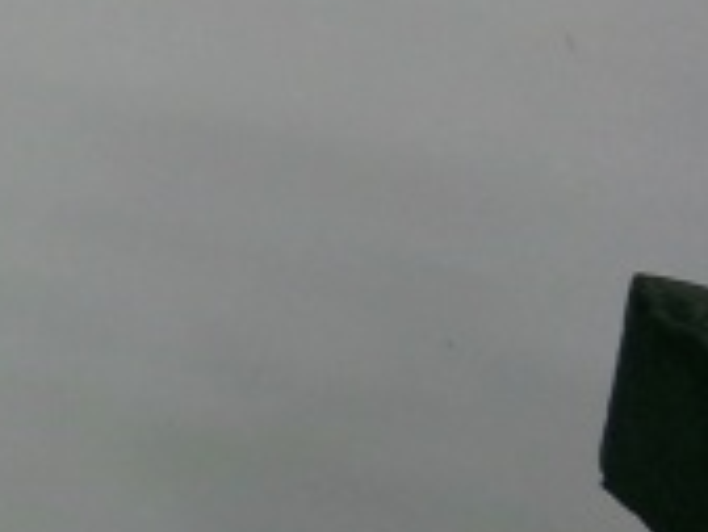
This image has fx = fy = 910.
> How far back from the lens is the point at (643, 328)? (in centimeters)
9.8
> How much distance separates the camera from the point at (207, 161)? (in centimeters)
18.1
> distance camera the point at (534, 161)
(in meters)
0.199
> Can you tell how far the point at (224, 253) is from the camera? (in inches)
6.7
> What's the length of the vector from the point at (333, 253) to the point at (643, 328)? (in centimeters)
8.3
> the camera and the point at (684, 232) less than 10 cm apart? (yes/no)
no
